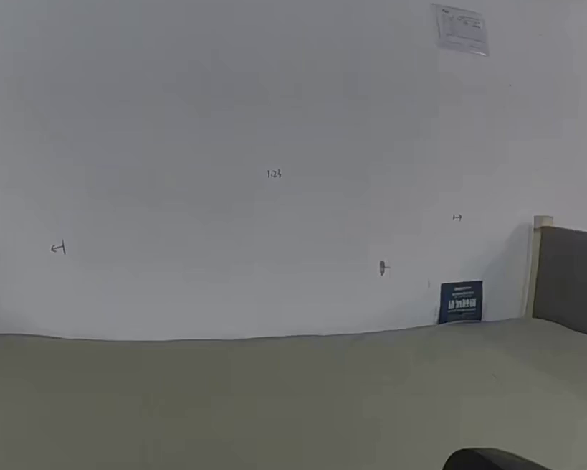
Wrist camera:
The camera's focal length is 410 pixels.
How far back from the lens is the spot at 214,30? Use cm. About 107.7 cm
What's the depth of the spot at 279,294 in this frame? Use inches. About 46.6 in
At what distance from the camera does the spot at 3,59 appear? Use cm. About 94.9 cm
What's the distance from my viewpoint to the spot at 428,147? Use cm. About 124.1 cm
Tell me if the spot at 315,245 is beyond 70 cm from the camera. Yes
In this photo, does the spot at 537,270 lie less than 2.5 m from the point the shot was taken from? Yes
